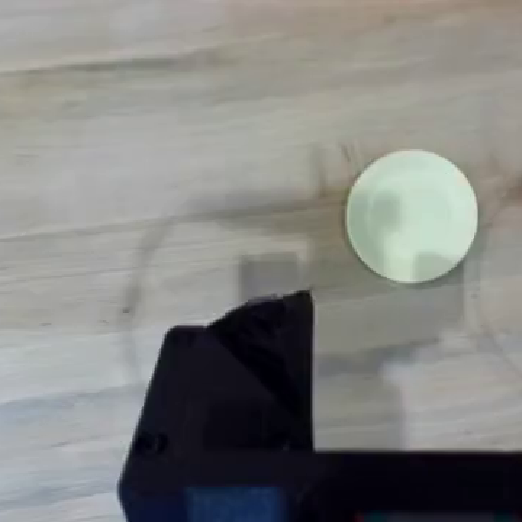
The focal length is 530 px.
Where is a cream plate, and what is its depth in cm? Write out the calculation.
Position in the image: (412, 215)
Endpoints: (364, 264), (458, 169)
Span in the image = sqrt((458 - 364)^2 + (264 - 169)^2) = 134 px
Real span: about 11.6 cm
Distance from the camera = focal length * real span / span in the image = 530 * 11.6 / 134 = 45.9 cm
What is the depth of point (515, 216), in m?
0.472
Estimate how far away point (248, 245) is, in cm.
45.9
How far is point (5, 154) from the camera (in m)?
0.446
